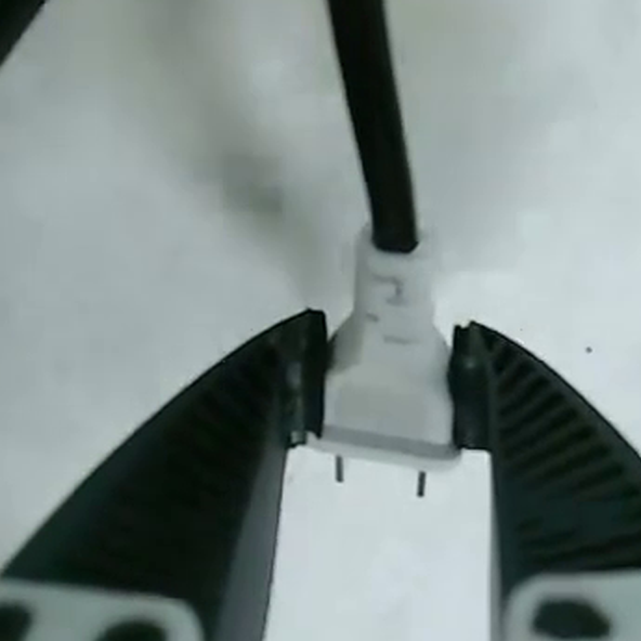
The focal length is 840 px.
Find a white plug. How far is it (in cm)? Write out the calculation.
Location: (387, 398)
Edge pixels: (383, 460), (423, 242)
Span in the image = √((423 - 383)² + (460 - 242)²) = 222 px
Actual span ≈ 3.1 cm
Depth = focal length × actual span / span in the image = 840 × 3.1 / 222 = 11.7 cm
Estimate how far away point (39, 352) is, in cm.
14.5
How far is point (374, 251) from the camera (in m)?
0.114
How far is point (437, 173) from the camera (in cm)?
12.5
